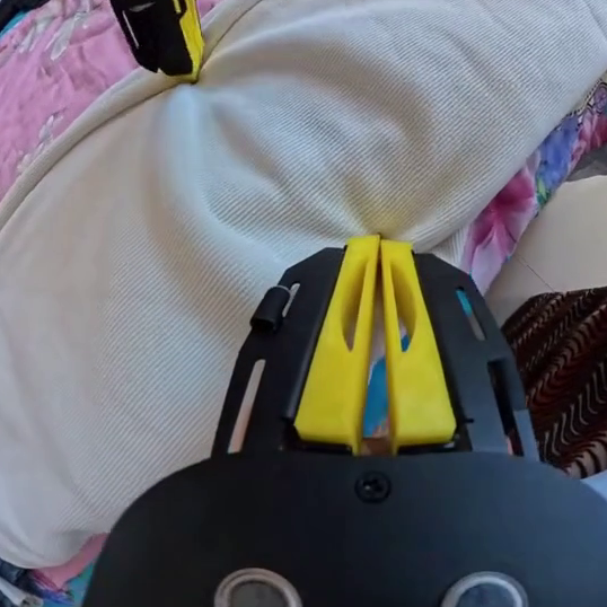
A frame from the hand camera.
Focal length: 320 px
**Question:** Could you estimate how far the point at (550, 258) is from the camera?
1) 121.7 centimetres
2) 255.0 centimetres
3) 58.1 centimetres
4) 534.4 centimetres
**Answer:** 3) 58.1 centimetres

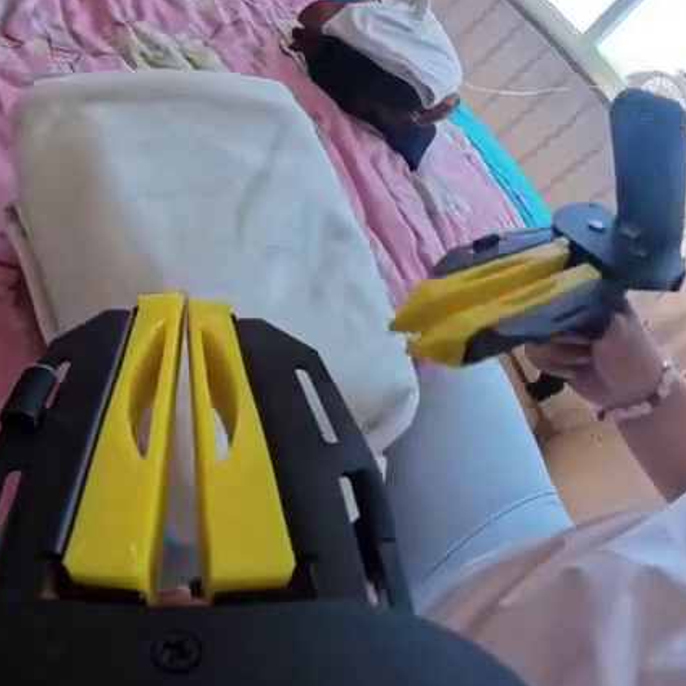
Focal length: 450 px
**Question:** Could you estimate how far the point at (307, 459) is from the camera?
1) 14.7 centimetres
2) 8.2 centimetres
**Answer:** 2) 8.2 centimetres

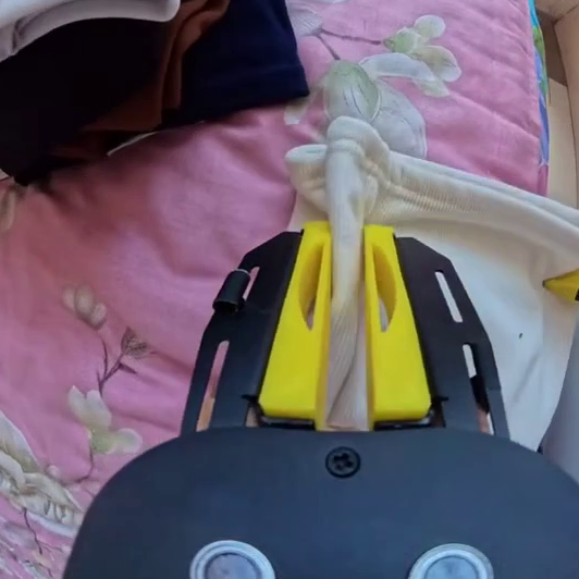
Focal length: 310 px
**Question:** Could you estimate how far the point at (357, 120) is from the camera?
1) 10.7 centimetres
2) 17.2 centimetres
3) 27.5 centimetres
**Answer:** 1) 10.7 centimetres

